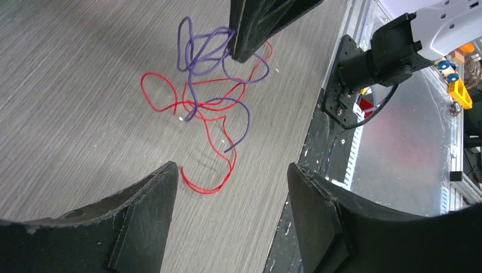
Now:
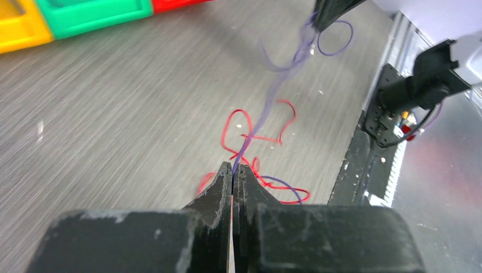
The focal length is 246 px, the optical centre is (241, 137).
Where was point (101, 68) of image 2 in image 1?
out of view
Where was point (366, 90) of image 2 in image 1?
[325, 65]
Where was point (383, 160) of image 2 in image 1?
[343, 141]
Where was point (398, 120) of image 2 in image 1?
[357, 96]
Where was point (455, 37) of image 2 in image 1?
[409, 5]
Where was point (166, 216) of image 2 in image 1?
on the gripper
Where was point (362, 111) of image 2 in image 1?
[321, 90]
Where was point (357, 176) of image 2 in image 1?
[317, 161]
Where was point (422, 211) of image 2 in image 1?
[378, 188]
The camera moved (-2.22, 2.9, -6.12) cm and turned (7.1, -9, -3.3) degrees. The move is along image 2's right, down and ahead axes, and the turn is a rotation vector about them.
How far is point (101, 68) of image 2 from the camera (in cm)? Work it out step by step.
Same point in image 1: out of view, so can't triangulate
Depth by eye ≈ 31.2 cm
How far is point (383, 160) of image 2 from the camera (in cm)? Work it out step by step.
Same point in image 1: (343, 141)
Lens distortion: small
Without the rotation = (343, 141) rotated by (-7.1, 9, 3.3) degrees = (392, 181)
Disparity in y = 181 - 160 = 21 px
Pixels from centre = 181 - 137 = 44 px
Depth = (focal length * move down - pixels from centre * move ahead) / disparity = (246 * 2.9 - 44 * (-6.12)) / 21 = (713.4 - (-269.28)) / 21 = 982.68 / 21 = 46.8 cm
